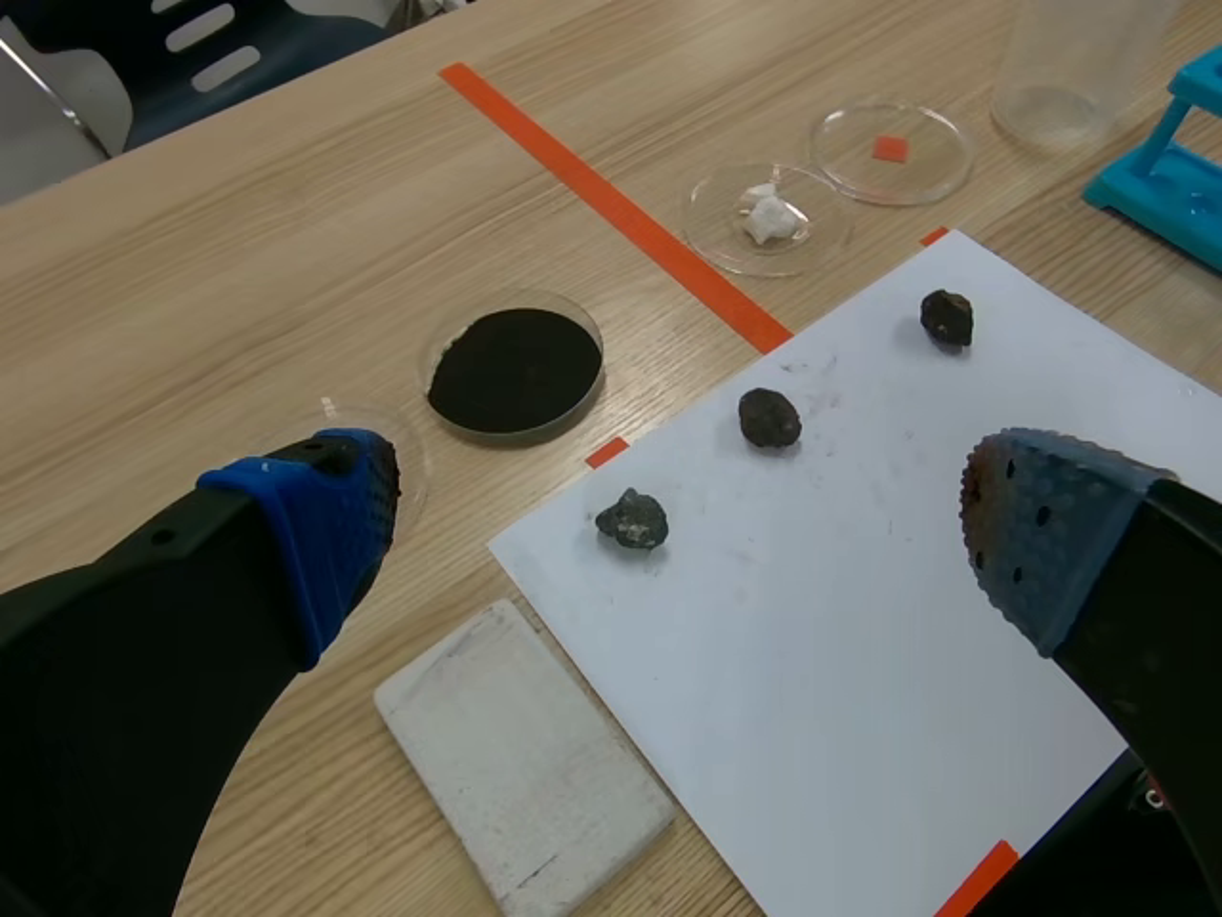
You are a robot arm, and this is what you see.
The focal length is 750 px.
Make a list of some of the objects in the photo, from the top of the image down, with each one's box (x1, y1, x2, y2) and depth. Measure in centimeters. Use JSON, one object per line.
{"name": "clear plastic cup", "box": [993, 0, 1180, 149], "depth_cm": 39.5}
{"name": "clear petri dish", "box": [810, 99, 974, 206], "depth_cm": 43.8}
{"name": "clear petri dish", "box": [684, 164, 852, 277], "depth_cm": 41.9}
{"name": "white paper sheet", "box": [491, 233, 1222, 917], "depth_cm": 29.6}
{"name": "dark rock", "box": [920, 290, 974, 348], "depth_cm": 34.8}
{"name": "petri dish with black powder", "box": [422, 290, 603, 445], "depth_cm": 36.2}
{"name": "dark rock", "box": [739, 388, 802, 447], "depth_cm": 32.4}
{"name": "clear petri dish", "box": [248, 395, 430, 541], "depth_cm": 35.9}
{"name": "dark rock", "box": [596, 489, 668, 550], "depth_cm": 30.0}

